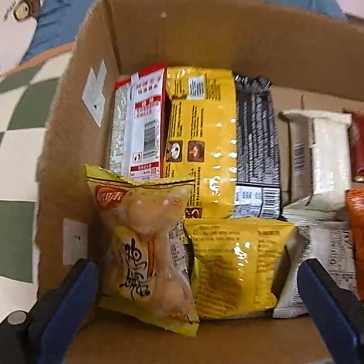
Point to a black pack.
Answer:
(256,149)

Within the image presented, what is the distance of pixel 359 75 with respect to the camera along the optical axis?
0.239 m

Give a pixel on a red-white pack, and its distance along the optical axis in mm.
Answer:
(140, 122), 228 mm

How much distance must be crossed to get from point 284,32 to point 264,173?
126 millimetres

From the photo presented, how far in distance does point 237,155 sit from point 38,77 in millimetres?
251

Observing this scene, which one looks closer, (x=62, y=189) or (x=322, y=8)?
(x=62, y=189)

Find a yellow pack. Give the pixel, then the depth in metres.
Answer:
(203, 140), 0.221 metres

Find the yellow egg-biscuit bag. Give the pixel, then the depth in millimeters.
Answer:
(145,251), 170 millimeters

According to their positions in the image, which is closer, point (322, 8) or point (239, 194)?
point (239, 194)

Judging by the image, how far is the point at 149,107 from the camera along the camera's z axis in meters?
0.228

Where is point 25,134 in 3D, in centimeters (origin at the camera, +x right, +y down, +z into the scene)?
(-15.4, -4.7, 23.7)

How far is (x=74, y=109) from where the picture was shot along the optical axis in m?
0.168

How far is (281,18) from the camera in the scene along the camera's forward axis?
187 mm

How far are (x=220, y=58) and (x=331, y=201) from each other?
16.4 cm

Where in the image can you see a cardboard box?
[238,29]

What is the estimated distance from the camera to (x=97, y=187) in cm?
18.4

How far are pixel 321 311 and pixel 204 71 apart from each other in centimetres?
22.7

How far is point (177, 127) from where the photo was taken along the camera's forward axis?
22.5 cm

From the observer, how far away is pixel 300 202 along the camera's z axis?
0.219 meters

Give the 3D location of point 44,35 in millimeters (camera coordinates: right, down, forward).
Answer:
(-512, -538, 821)

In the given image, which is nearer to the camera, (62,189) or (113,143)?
(62,189)

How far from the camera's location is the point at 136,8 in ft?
0.612
